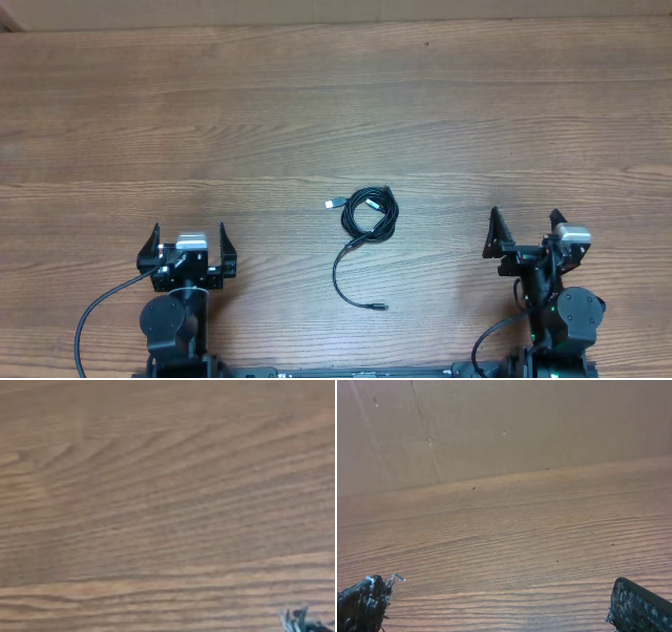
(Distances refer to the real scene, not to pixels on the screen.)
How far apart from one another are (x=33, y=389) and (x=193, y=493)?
184 millimetres

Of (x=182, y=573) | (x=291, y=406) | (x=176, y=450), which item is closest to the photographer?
(x=182, y=573)

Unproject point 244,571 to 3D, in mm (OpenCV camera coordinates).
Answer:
(35, 32, 295)

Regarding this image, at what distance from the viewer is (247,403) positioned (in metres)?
0.403

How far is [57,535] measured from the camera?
320 mm

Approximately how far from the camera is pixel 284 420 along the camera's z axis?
0.385 meters

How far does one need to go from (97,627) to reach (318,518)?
0.130 meters

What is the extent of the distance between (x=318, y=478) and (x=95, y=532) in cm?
12.9

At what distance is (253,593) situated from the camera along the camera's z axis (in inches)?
11.23

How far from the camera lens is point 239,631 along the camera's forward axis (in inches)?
10.65

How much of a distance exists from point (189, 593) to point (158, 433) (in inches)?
5.32

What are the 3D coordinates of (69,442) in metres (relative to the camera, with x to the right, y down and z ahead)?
(-0.069, -0.045, 0.386)

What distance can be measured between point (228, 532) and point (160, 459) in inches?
2.93

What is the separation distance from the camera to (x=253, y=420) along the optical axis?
38.8 cm

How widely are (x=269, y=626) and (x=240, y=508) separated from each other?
0.250 feet

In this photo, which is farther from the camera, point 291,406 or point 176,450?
point 291,406

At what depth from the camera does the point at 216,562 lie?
30.0 cm

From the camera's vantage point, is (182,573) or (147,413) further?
(147,413)

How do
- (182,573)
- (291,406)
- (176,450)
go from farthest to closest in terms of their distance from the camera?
(291,406) → (176,450) → (182,573)

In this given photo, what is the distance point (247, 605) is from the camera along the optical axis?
11.05 inches

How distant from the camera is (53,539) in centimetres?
31.8

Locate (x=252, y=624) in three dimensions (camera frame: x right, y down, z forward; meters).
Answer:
(0.036, 0.053, 0.273)
